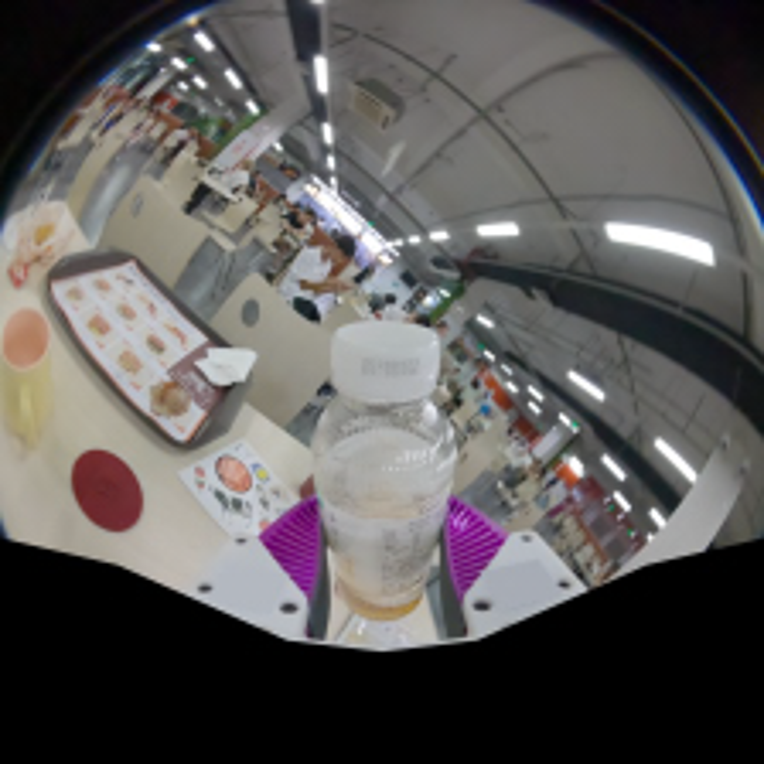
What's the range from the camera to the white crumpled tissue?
0.456 m

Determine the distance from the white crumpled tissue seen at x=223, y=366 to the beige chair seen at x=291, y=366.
0.322 m

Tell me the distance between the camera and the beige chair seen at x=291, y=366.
0.776 m

